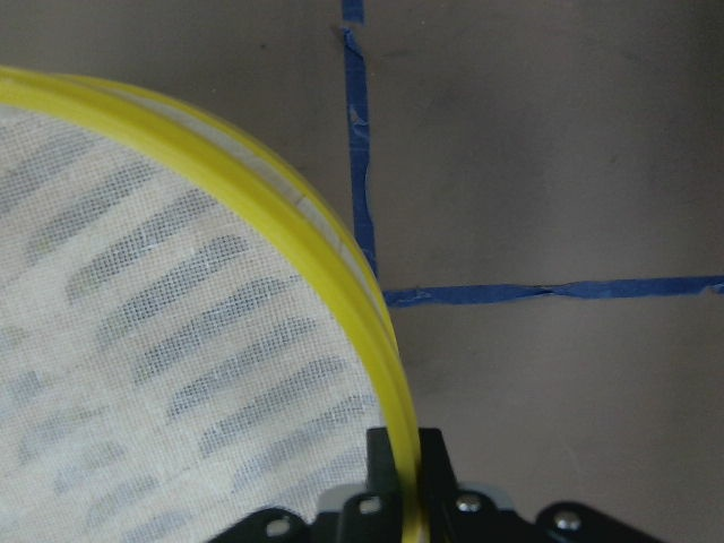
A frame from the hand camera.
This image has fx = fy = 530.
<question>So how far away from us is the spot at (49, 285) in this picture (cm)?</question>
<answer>~15.8 cm.</answer>
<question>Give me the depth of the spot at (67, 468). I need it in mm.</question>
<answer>~175 mm.</answer>
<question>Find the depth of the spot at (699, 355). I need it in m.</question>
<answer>~0.284 m.</answer>
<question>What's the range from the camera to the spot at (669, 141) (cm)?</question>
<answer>~25.7 cm.</answer>
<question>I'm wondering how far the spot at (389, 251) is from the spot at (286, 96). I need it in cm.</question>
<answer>~9.1 cm.</answer>
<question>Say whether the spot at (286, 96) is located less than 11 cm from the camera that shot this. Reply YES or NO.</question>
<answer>NO.</answer>
